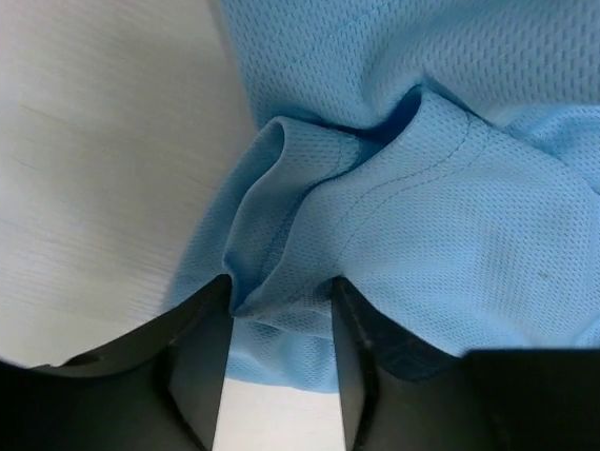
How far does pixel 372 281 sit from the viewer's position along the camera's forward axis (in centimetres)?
14.4

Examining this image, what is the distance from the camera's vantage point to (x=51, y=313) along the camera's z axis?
16.6 cm

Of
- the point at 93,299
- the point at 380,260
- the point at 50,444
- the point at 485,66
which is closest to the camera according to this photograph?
the point at 50,444

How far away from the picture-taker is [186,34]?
0.099 meters

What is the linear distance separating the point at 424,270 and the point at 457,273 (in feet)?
0.039

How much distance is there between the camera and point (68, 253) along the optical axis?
0.144 m

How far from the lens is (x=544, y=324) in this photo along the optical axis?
0.146m

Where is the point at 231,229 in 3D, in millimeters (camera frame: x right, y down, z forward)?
(-22, 1, 129)

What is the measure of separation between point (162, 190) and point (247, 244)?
0.104 ft

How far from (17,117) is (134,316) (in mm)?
91

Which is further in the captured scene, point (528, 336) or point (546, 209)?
point (528, 336)

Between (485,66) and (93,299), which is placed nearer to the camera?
(485,66)

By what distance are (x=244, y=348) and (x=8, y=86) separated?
117 mm

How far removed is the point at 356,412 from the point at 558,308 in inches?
3.55

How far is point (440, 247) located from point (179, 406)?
9.1cm

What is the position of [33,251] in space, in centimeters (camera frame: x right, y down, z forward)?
(-9.3, 0.9, 14.2)

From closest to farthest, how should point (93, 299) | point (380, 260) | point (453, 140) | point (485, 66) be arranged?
point (485, 66), point (453, 140), point (380, 260), point (93, 299)

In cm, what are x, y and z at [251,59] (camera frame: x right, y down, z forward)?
(-1.1, -3.9, 9.8)

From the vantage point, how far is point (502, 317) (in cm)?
15.0

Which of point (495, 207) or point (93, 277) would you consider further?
point (93, 277)

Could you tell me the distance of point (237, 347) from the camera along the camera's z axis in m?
0.167

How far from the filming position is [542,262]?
13.1 centimetres

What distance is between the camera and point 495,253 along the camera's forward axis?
0.438ft
